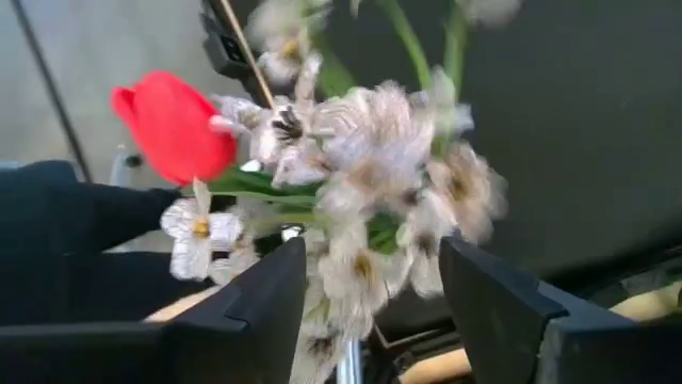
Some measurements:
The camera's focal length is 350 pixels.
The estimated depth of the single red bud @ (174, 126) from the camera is 12.9 cm.
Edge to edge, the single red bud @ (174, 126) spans 4.4 cm.
